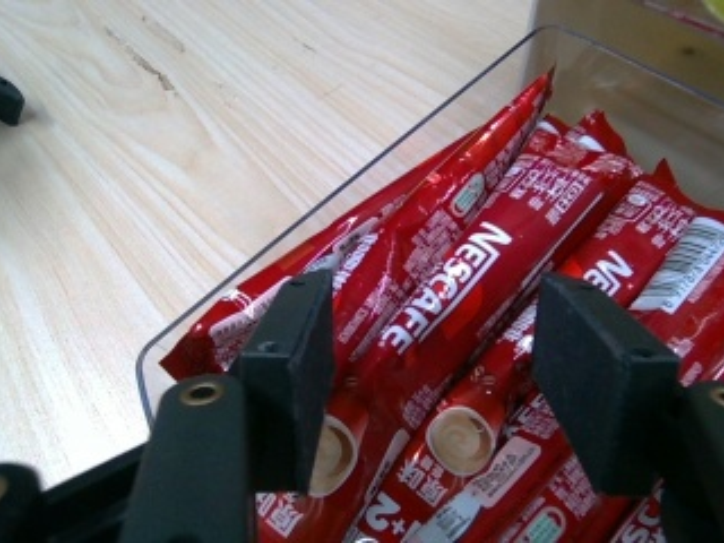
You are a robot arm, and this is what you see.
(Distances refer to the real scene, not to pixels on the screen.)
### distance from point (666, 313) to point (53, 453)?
19.8 centimeters

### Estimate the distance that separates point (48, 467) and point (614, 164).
20.5 centimeters

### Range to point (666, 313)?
11.0 centimeters

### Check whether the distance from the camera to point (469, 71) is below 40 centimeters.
yes

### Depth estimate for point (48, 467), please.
17.3 centimeters

